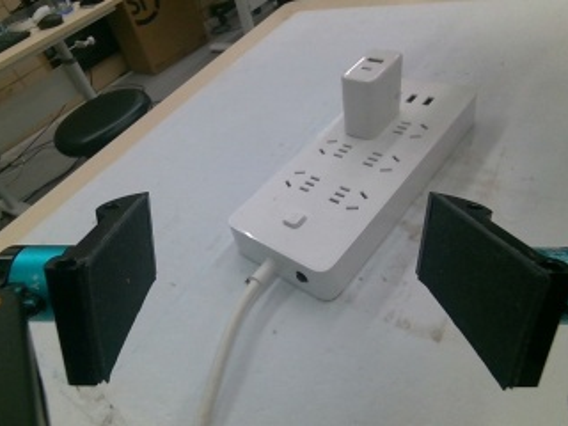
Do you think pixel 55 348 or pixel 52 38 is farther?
pixel 52 38

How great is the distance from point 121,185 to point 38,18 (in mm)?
1327

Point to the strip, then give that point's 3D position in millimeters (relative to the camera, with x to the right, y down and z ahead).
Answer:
(361,190), at (51, -15, 262)

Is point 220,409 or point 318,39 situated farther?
point 318,39

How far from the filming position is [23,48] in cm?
113.6

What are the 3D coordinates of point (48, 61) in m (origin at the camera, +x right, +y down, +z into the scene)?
(-1.208, -0.781, 1.873)

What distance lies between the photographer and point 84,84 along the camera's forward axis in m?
1.695

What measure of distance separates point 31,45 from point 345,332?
1.383 m

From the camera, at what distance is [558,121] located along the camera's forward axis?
0.316 m

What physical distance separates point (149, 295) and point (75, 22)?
1355mm

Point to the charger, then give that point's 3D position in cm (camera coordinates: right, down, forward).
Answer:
[371,93], at (6.0, -8.4, 27.4)

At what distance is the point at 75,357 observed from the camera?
0.229ft

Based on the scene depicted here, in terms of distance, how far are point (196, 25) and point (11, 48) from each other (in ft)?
5.442

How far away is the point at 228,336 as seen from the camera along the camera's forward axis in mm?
225

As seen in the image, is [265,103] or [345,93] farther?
[265,103]

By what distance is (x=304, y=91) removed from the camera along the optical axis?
0.442 m

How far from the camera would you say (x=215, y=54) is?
8.210 ft

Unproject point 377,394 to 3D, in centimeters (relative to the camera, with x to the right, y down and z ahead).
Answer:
(4.6, 9.1, 19.7)

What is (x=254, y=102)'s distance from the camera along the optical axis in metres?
0.450
